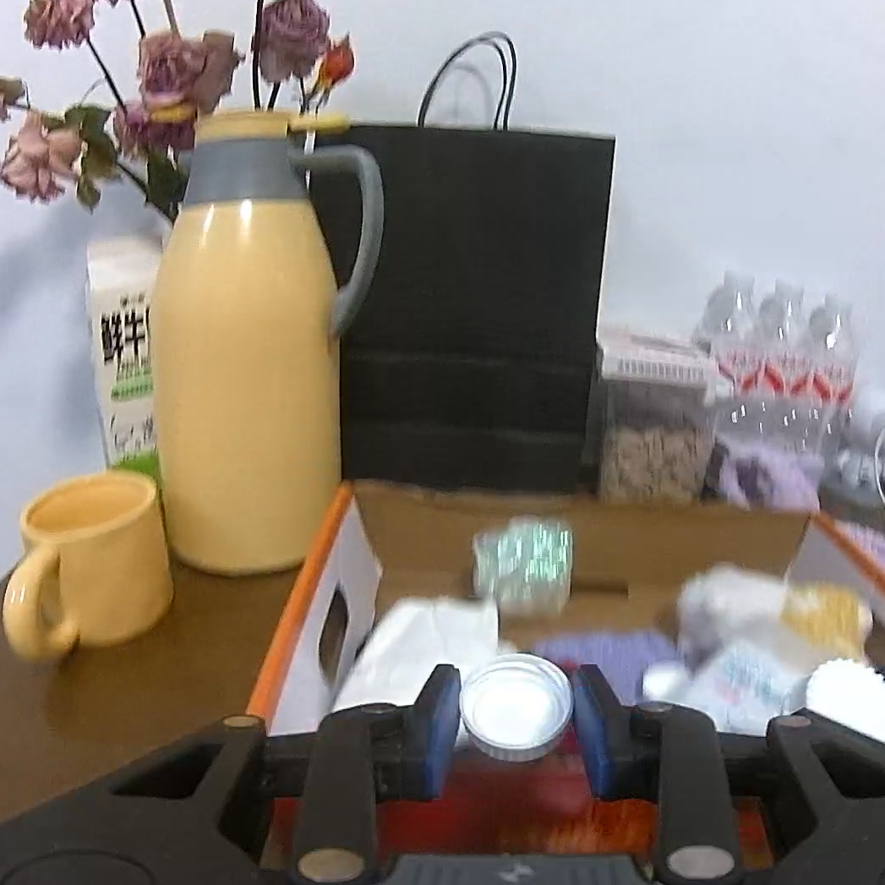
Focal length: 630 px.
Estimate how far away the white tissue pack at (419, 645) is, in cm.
31.1
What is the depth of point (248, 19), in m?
0.45
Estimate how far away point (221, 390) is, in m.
0.37
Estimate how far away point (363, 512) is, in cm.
40.5
